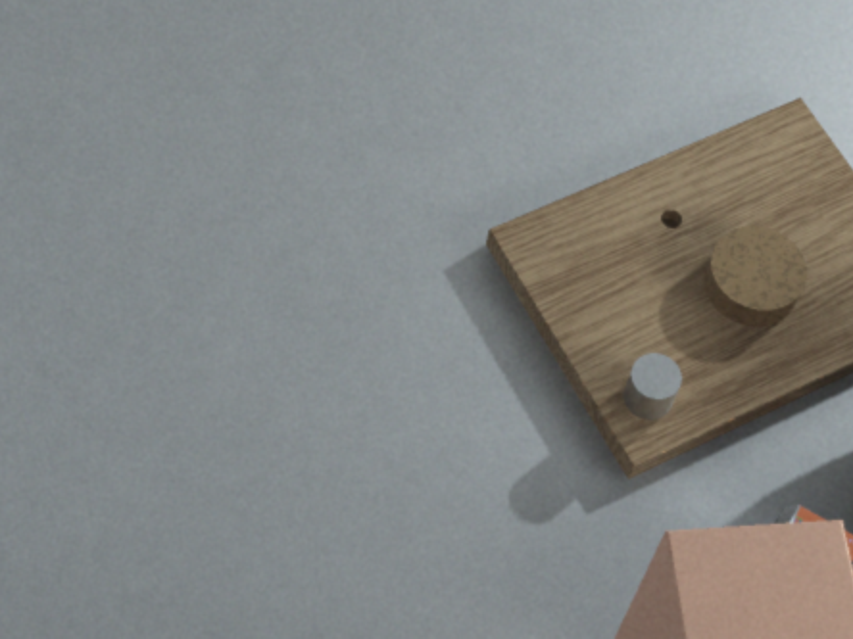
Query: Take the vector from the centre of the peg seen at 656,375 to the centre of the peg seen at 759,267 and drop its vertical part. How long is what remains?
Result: 7 cm
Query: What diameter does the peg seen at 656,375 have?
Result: 2 cm
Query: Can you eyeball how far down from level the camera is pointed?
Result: 62 deg
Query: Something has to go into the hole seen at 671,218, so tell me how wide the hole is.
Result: 1 cm
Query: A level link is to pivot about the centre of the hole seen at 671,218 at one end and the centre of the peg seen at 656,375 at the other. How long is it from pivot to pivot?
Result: 9 cm
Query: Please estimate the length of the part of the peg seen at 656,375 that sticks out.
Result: 2 cm
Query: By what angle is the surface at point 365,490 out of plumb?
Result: 90 deg
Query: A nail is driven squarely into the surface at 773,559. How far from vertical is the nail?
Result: 0 deg
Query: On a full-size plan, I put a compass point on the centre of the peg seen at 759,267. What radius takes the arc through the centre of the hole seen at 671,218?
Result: 4 cm
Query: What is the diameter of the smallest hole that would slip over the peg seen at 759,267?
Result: 4 cm
